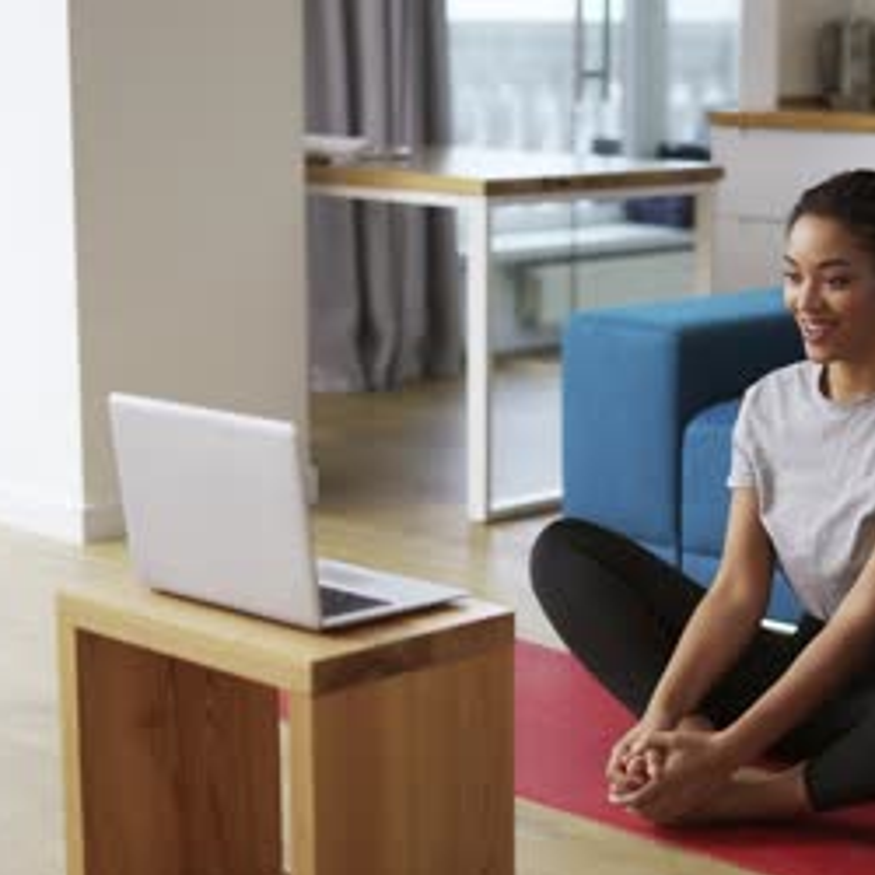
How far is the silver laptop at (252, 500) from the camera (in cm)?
244.0
